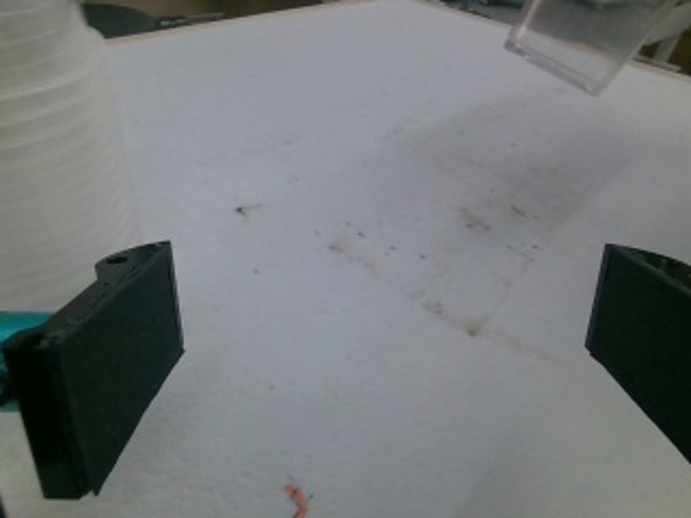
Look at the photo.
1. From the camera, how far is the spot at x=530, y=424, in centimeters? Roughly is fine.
16 centimeters.
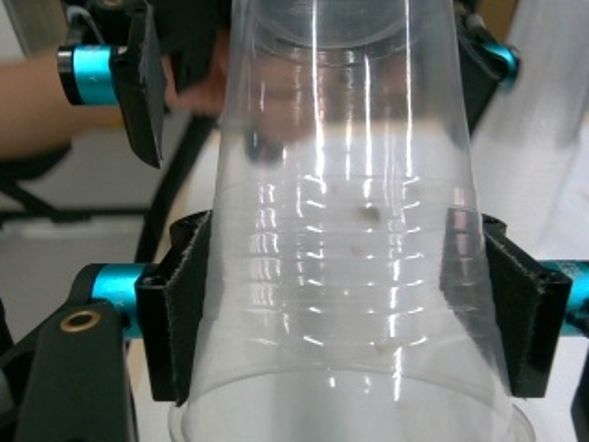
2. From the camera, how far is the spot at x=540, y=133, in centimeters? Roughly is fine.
25 centimeters.
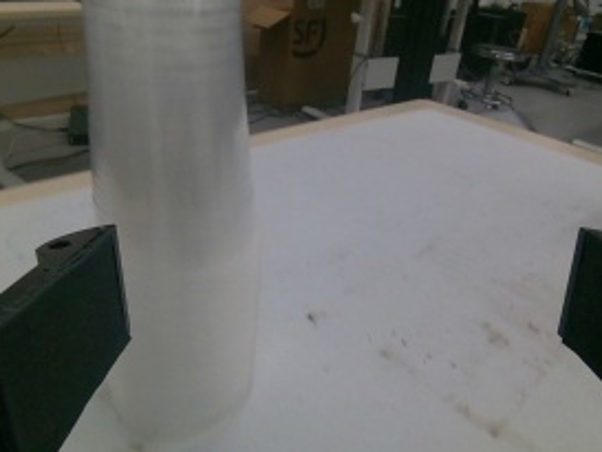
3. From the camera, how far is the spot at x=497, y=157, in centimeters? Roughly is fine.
58 centimeters.
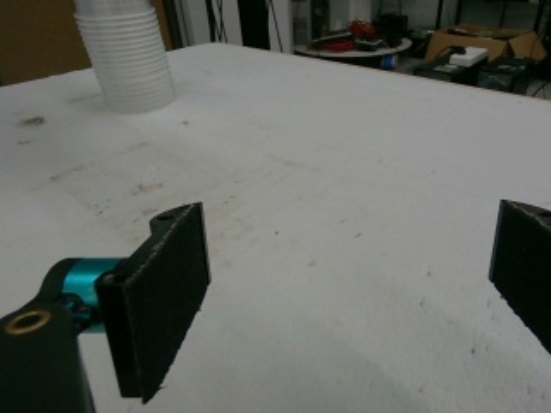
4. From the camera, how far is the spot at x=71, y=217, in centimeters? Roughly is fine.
24 centimeters.
